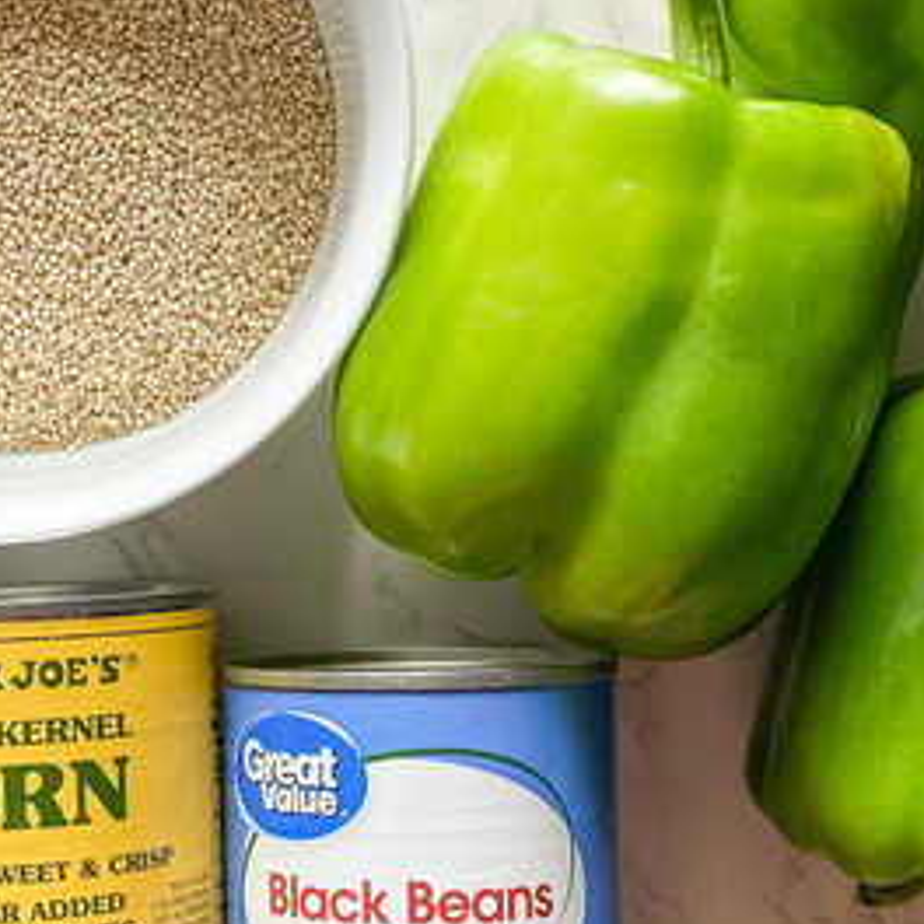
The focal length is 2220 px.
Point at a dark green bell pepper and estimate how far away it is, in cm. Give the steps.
Location: (631, 344)
Endpoints: (498, 575), (750, 106)
Apparent span = sqrt((750 - 498)^2 + (575 - 106)^2) = 532 px
Physical span ≈ 8.8 cm
Distance = focal length * physical span / apparent span = 2220 * 8.8 / 532 = 36.7 cm
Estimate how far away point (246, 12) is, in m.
0.410
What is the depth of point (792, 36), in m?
0.380
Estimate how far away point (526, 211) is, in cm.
36.6
